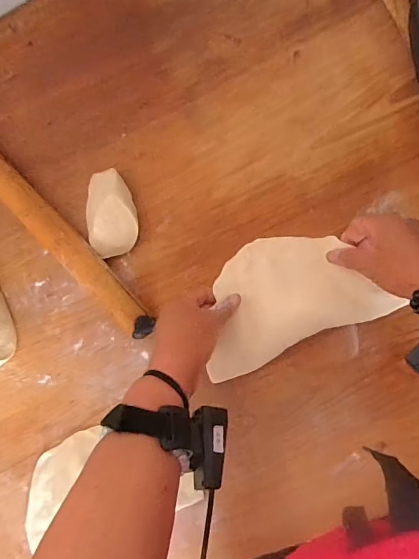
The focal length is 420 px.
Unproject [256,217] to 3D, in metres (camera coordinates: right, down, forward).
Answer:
(0.055, -0.073, 0.491)

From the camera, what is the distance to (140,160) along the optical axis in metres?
0.525

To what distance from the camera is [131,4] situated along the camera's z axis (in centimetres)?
52.4

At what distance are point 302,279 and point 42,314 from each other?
0.332 metres

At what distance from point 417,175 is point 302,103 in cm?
15.2

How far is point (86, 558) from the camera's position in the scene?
0.884 feet

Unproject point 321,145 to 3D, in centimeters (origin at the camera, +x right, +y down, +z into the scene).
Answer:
(12.7, -15.2, 47.2)

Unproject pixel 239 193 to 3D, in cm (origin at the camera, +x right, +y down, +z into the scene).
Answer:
(3.6, -10.2, 49.4)

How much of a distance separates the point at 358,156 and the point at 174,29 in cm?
27.5

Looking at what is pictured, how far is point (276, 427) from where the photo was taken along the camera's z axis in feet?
1.575

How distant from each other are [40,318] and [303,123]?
0.405 m

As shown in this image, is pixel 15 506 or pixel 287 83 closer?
pixel 287 83

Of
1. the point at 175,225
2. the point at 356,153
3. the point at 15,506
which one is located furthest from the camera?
the point at 15,506

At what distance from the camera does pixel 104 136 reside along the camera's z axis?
535 mm

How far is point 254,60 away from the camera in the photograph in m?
0.498

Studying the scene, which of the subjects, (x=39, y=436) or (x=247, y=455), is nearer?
(x=247, y=455)

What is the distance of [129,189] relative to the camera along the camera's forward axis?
0.511 meters

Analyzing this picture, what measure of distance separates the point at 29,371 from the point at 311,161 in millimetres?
440

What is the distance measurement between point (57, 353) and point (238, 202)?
0.298 m

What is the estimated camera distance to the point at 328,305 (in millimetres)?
458

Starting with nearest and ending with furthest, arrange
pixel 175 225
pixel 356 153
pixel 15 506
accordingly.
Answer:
1. pixel 356 153
2. pixel 175 225
3. pixel 15 506

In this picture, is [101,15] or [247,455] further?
[101,15]

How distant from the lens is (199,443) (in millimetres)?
371
